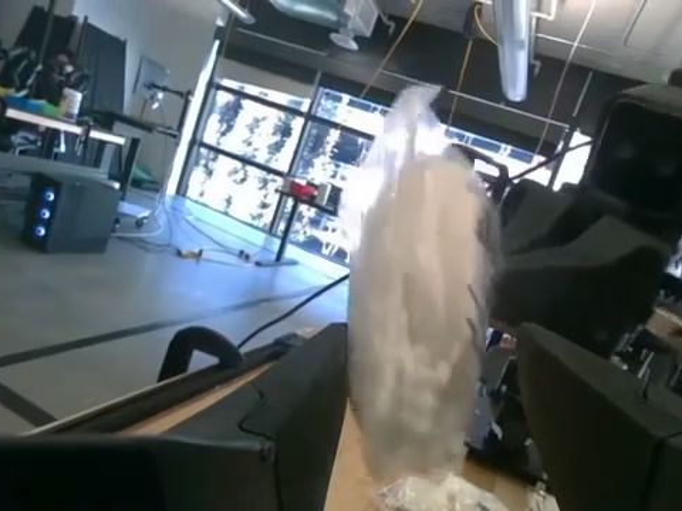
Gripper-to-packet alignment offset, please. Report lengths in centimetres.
0.6 cm left, 1.4 cm up.
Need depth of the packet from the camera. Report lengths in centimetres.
About 10.7 cm.
